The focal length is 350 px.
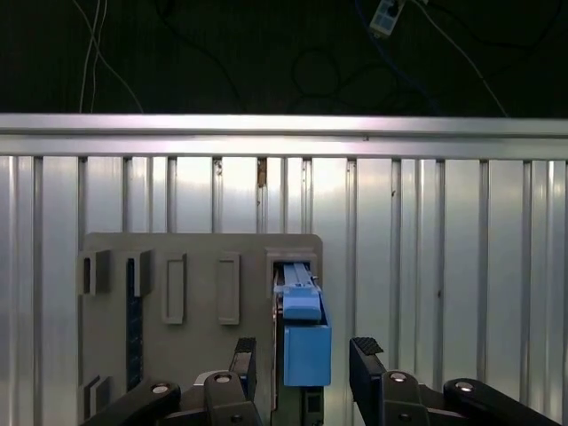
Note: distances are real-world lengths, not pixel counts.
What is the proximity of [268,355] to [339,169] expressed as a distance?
0.174 m

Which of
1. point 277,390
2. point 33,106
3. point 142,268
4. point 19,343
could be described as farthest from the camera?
point 33,106

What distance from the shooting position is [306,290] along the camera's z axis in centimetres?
16.9

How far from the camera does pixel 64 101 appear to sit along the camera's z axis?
112.6 cm

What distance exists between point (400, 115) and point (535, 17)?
0.549 m

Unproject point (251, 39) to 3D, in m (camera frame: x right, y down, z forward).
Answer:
(-0.098, -0.571, 1.128)

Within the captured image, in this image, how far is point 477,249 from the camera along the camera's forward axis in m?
0.316

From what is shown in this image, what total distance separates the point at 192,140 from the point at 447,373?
1.019 ft

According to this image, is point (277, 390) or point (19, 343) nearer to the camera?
point (277, 390)

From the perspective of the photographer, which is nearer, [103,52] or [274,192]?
[274,192]

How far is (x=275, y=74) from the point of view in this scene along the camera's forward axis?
1129mm

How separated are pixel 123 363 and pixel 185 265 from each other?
102mm

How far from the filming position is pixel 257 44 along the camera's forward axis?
112.8 cm

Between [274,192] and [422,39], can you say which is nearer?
[274,192]

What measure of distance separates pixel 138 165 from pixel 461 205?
29.1 centimetres

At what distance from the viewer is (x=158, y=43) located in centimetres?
112.8

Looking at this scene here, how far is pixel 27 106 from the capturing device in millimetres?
1124

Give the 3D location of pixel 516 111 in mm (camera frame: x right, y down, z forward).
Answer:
(762, -343, 1133)

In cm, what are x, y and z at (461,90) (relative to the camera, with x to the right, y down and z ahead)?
(58.4, -40.9, 113.3)

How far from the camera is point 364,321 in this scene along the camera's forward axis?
31.5cm

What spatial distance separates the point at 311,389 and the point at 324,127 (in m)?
0.221

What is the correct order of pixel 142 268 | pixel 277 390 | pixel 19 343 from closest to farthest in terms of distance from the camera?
pixel 277 390
pixel 142 268
pixel 19 343

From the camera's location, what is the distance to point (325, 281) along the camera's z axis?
0.314 metres
